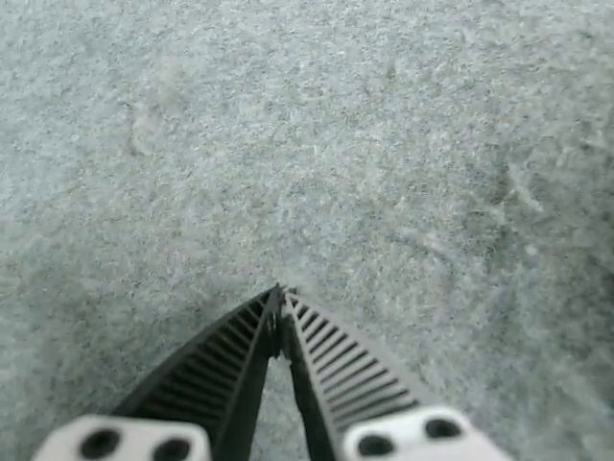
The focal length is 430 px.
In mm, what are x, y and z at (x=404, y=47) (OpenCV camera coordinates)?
(54, -102, 241)

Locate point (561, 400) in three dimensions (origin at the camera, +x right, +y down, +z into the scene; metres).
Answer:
(0.086, 0.057, 0.147)

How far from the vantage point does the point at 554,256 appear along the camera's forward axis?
0.171 metres

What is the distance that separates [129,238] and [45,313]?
50mm

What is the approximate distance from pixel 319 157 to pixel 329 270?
0.062 metres

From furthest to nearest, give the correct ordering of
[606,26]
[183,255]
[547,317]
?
[606,26] → [183,255] → [547,317]

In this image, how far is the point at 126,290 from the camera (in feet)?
0.650

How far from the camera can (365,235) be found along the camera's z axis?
0.190 metres

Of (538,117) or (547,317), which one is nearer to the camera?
(547,317)

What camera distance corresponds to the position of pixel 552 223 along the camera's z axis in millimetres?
177

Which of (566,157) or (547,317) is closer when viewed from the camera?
(547,317)

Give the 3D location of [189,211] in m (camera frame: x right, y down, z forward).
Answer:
(-0.058, -0.010, 0.213)

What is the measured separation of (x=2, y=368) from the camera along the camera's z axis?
7.50 inches

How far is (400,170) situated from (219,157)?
0.307ft

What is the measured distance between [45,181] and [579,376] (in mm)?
267

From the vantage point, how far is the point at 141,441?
0.071 meters

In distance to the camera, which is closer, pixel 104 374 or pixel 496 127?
pixel 104 374

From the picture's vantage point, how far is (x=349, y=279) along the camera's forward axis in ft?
0.594

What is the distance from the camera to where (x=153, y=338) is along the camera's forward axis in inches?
7.25

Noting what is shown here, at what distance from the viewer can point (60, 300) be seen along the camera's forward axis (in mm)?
202

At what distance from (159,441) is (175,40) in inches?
10.59

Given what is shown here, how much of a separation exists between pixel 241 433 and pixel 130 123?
8.30 inches

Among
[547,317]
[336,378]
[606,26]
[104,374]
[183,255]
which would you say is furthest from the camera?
[606,26]
